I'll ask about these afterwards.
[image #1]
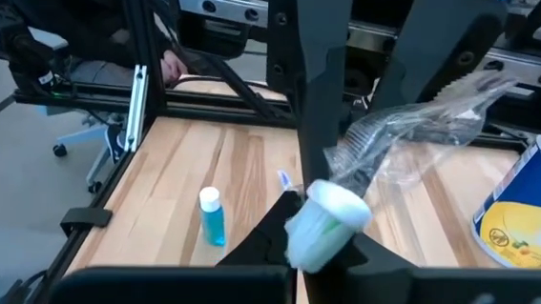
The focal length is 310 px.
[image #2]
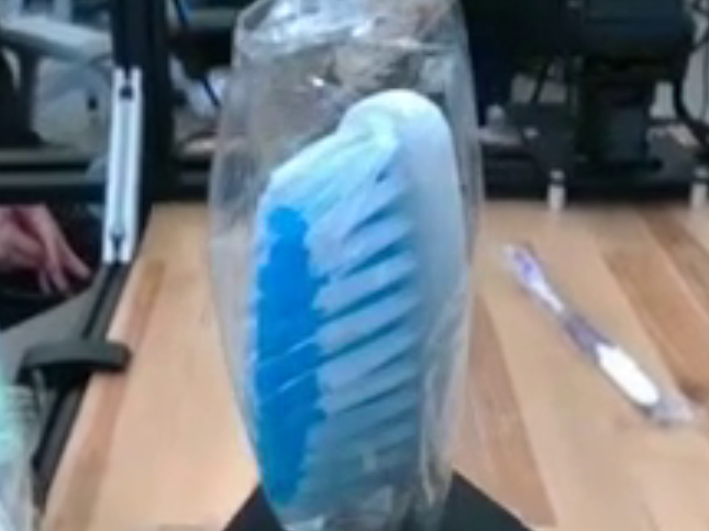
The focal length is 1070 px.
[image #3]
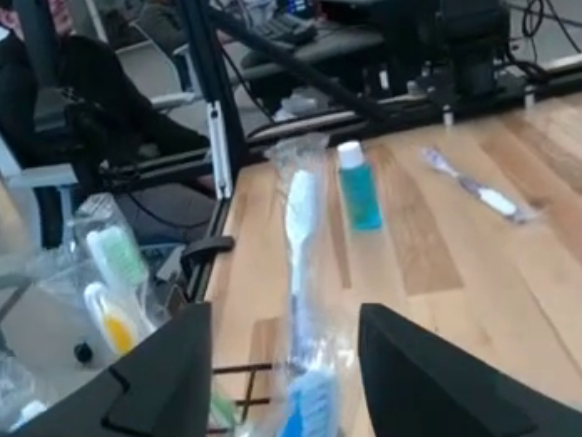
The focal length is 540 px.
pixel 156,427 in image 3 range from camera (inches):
2.4
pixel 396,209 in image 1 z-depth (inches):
19.0
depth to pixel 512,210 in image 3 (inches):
21.3
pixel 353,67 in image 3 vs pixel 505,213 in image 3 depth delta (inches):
27.2
